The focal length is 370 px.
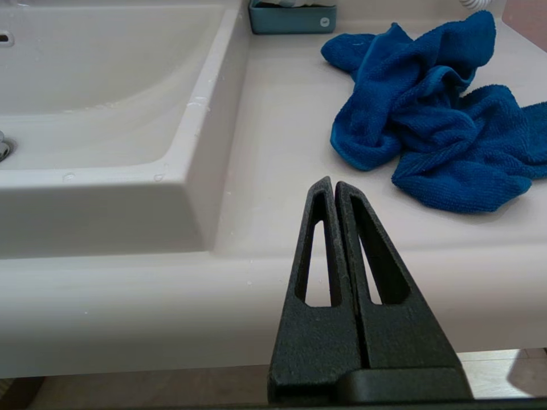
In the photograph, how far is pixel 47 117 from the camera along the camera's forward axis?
50.5cm

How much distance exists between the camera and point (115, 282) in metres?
0.21

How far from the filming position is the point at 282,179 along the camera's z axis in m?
0.28

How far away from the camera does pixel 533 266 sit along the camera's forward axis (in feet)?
0.64

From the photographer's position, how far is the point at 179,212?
8.14 inches

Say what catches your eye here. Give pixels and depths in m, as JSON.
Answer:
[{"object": "towel", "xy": [456, 125], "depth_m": 0.244}, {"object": "counter", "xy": [286, 136], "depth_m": 0.324}]

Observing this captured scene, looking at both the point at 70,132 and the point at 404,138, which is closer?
the point at 404,138

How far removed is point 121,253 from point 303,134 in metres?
0.18

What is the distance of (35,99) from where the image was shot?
19.64 inches

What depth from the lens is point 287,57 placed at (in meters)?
0.45

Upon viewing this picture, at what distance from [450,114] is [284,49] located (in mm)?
286

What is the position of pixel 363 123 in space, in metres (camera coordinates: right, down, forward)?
(0.068, -0.061, 0.270)

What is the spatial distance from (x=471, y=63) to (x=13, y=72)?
526mm

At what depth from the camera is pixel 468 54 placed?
286mm

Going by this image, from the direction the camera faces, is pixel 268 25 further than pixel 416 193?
Yes

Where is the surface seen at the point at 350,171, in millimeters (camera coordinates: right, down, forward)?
(59, -25, 276)

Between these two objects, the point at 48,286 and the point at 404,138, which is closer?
the point at 48,286

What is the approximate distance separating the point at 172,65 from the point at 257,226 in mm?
309
